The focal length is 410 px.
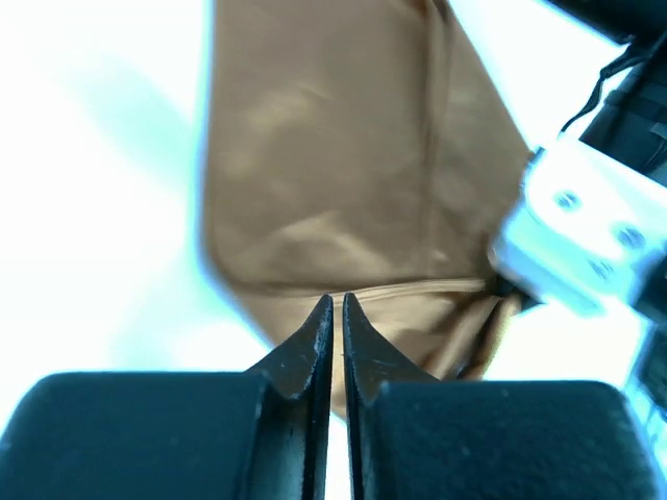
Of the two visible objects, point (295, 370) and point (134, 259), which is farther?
point (134, 259)

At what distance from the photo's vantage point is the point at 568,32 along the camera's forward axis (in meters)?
0.366

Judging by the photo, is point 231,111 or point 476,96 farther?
point 476,96

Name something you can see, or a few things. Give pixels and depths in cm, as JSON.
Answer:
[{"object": "napkin", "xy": [334, 177], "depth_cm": 24.2}]

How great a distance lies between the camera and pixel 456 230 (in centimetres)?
28.4

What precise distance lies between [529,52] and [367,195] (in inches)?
8.36

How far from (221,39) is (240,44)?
0.010m

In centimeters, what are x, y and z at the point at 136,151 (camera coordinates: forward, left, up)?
(19.5, 9.8, 4.8)

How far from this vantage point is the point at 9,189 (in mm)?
171

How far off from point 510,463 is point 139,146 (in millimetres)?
209

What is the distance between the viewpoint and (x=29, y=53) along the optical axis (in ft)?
0.584

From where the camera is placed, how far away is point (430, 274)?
27.0cm

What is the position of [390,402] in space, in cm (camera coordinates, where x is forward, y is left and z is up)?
(4.1, -0.5, -1.5)

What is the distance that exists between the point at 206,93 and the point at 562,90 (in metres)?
0.306

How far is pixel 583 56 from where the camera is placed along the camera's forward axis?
0.374 metres

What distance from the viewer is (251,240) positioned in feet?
0.701

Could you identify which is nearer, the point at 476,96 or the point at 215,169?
the point at 215,169

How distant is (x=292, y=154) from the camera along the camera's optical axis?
0.231 meters
